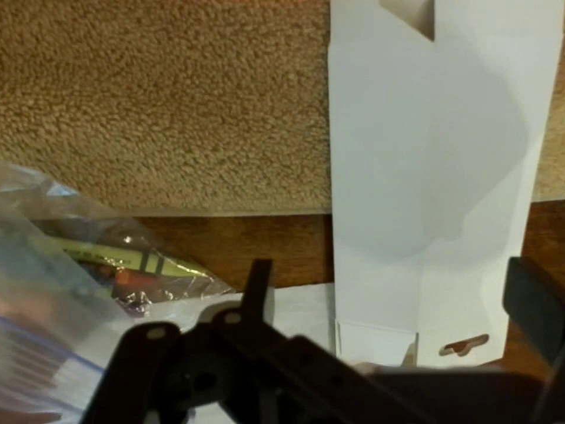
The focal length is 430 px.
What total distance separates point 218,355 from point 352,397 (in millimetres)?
44

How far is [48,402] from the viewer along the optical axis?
20.3cm

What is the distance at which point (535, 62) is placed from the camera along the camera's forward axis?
18.6cm

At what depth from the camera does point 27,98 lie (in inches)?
6.34

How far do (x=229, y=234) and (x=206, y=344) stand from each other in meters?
0.092

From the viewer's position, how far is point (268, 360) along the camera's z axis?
0.300 feet

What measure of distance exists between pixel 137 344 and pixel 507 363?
24.8cm

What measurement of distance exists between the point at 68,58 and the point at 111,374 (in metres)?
0.119

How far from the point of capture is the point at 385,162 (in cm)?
19.5

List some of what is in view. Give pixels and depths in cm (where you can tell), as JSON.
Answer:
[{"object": "clear zip bag", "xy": [20, 294]}, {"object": "flattened white cardboard box", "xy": [425, 148], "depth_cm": 19.5}]

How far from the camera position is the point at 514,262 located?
147mm

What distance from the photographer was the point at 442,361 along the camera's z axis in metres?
0.242

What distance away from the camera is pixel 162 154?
0.174 meters

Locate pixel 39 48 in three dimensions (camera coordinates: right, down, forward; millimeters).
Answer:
(-86, -58, 160)

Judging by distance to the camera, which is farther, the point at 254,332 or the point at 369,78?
the point at 369,78

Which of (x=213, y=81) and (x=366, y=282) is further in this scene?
(x=366, y=282)

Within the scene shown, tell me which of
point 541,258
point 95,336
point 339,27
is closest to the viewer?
point 339,27

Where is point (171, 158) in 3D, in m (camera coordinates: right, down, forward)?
(-0.044, -0.021, 0.175)
